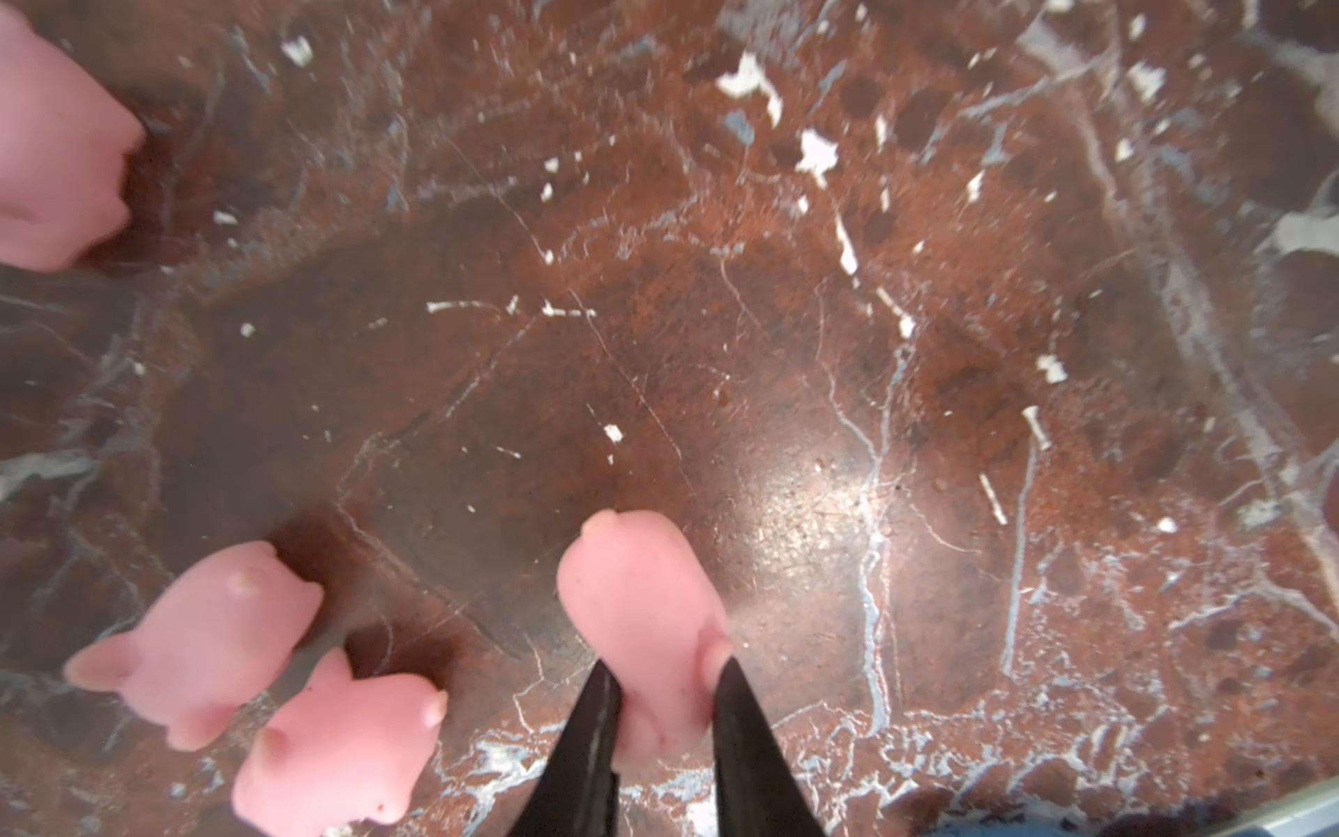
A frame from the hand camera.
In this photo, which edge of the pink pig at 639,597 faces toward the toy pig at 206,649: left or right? left
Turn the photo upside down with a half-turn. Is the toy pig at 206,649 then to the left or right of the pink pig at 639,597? right
